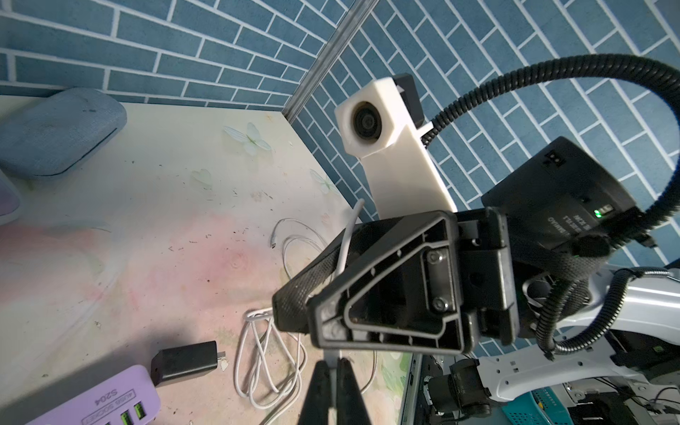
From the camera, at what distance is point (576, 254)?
0.130 meters

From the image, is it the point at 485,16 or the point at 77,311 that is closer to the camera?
the point at 77,311

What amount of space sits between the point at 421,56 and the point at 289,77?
33.8 centimetres

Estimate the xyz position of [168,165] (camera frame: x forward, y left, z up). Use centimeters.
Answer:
(37.5, 25.8, 9.1)

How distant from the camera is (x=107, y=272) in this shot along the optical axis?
26.2cm

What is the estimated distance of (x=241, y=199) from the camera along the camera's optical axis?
1.453ft

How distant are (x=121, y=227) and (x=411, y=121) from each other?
34.9cm

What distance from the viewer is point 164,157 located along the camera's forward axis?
37.7 centimetres

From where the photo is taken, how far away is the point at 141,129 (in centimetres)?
37.4

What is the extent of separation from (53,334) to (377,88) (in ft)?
1.082

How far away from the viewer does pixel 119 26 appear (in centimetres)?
30.8

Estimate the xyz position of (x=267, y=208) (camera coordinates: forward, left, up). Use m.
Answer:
(0.475, 0.130, 0.034)

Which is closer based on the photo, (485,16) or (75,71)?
(75,71)

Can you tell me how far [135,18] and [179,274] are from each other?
12.59 inches

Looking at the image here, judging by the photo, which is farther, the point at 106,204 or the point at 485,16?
the point at 485,16

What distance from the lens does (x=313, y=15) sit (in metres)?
0.521

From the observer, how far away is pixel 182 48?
384 mm
